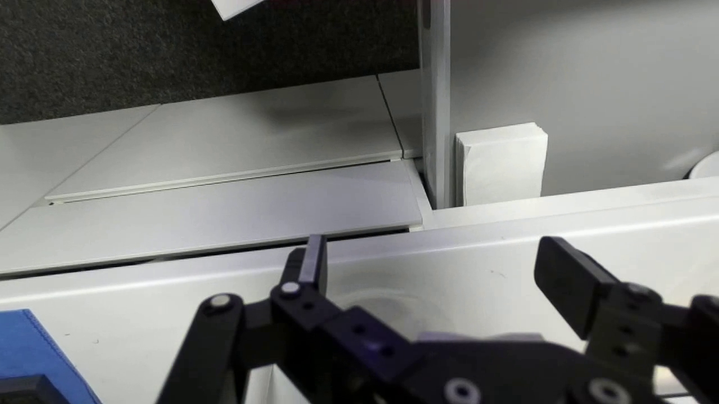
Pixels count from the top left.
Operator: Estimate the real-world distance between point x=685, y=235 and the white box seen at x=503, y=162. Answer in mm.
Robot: ~205mm
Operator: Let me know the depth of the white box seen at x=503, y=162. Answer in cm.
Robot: ~51.6cm
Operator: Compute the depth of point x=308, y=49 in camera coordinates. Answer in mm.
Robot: ~1169mm
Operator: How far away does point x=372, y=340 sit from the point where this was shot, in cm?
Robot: ~8.7cm
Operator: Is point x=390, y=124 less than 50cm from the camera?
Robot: nope
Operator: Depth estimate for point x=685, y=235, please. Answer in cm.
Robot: ~40.3cm
